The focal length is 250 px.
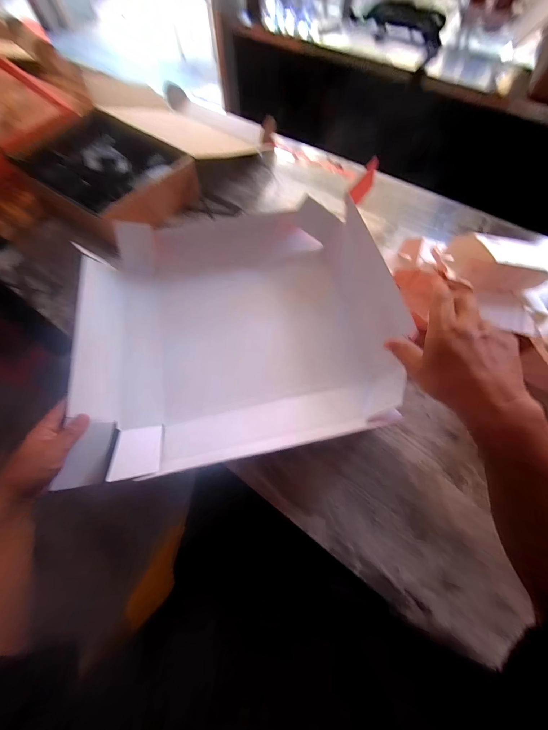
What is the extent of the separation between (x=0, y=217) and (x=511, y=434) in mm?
1078

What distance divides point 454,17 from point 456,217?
0.744 metres

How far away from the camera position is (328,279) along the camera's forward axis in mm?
530

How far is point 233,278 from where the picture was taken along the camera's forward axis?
21.17 inches

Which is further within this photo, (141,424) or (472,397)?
(141,424)

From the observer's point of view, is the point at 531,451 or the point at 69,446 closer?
the point at 531,451

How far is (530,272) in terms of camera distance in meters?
0.403

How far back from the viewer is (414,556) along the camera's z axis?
13.64 inches

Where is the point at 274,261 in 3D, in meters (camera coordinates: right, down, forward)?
(0.002, -0.223, 0.544)

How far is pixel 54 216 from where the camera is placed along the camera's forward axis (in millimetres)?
582

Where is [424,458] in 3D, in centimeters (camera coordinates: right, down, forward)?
(23.3, 14.5, 39.2)

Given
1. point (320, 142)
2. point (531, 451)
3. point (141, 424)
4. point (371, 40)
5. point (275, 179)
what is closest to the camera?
point (531, 451)

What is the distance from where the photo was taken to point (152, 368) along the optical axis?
1.474ft

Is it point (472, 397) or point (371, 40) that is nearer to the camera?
point (472, 397)

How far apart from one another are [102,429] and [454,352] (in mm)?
472

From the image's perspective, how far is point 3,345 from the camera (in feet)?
3.790

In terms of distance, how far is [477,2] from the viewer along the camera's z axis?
0.735 metres

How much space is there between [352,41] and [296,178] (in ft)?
2.006

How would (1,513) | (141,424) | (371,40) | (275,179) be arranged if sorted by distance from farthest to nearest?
(371,40) → (275,179) → (141,424) → (1,513)

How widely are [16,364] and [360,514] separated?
1.639 meters

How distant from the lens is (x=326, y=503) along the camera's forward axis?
376 millimetres

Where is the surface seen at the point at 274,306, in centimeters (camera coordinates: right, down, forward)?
(0.0, -12.2, 53.0)

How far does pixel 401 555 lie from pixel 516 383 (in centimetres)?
27.7
